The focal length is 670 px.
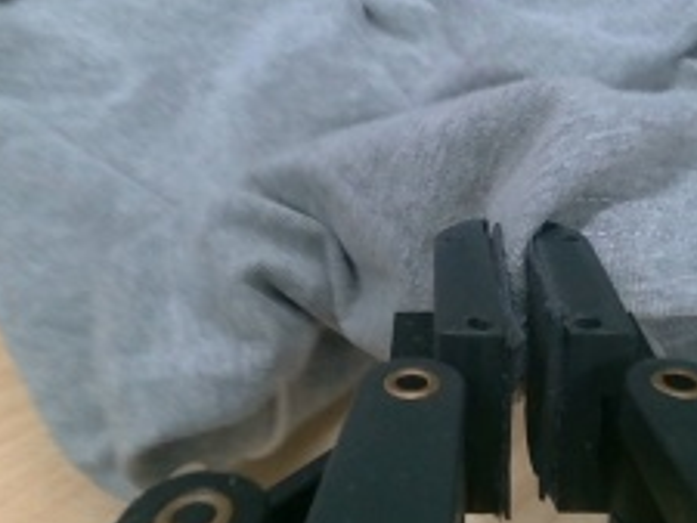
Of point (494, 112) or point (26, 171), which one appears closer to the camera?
point (494, 112)

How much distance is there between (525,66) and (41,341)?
0.473ft

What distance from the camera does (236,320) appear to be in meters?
0.147

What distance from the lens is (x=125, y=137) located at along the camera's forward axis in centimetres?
18.4

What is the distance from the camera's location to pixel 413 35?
0.207m

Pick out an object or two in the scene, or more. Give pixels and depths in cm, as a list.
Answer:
- crumpled grey cotton garment (246, 100): 18.7 cm

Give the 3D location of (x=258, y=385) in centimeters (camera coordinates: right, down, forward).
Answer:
(-1.8, 2.5, 14.1)

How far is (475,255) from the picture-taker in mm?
103

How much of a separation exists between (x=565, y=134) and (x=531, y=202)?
0.059 feet

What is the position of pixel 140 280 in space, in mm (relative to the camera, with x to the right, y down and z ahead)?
(-47, 4, 161)

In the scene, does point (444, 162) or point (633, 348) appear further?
point (444, 162)

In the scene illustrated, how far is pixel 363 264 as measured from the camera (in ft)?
0.492

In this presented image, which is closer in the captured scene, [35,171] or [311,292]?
[311,292]

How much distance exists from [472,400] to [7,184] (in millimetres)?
143

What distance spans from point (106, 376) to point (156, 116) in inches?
2.94

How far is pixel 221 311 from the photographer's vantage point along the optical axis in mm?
149

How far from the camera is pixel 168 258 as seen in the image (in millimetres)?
166

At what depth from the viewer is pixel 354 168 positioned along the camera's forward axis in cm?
15.2
